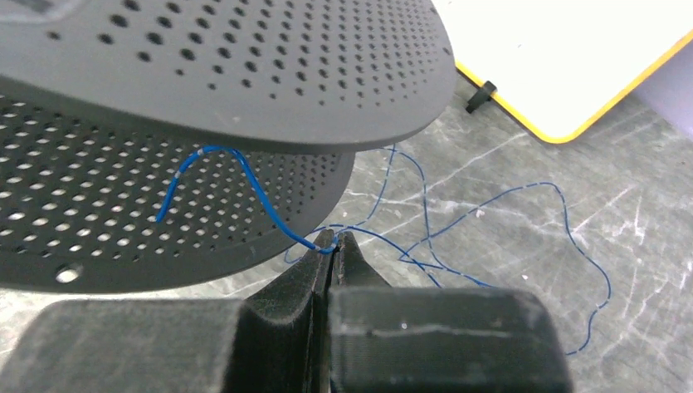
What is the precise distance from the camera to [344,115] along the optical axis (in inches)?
2.68

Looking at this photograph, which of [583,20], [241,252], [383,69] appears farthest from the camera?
[583,20]

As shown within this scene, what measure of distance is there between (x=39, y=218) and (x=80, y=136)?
2.6 centimetres

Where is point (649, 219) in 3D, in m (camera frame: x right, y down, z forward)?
(0.329, 0.025, 0.382)

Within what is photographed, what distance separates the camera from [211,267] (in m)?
0.104

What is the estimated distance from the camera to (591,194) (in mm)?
388

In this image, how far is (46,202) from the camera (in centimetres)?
8.9

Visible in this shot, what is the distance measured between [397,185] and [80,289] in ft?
1.051

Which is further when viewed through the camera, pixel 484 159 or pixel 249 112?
pixel 484 159

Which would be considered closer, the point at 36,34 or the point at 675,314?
the point at 36,34

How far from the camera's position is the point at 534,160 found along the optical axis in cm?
39.7

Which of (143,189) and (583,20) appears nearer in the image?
(143,189)

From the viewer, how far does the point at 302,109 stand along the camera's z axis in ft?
0.203

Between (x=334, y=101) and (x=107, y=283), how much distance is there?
71mm

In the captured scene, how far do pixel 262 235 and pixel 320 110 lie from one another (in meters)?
0.065

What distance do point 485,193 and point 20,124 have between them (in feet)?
1.221

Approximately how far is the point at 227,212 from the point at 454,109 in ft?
1.162

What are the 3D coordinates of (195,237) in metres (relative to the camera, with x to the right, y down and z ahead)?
(-0.044, 0.012, 0.105)

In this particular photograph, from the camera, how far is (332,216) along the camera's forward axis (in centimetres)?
36.9

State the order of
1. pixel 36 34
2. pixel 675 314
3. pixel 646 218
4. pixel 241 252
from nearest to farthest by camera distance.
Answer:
1. pixel 36 34
2. pixel 241 252
3. pixel 675 314
4. pixel 646 218

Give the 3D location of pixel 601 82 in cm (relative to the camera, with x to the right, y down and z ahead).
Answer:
(23.9, -10.7, 33.0)

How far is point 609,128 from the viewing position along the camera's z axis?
0.413 metres

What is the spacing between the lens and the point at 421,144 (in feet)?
1.300
